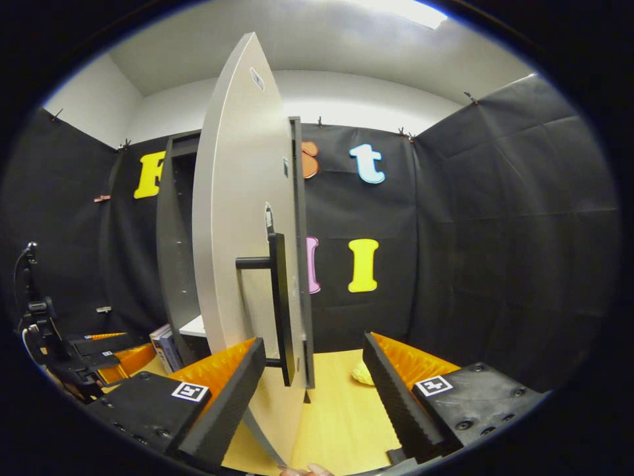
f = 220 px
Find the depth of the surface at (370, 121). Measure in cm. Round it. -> Around 126 centimeters.
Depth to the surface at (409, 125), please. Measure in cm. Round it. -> That's 132 centimeters.
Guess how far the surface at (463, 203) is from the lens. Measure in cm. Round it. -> About 85 centimeters from the camera.
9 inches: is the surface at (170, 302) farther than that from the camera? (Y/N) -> Y
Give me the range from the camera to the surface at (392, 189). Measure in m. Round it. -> Maybe 1.18 meters.
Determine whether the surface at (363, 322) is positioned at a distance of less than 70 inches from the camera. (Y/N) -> Y
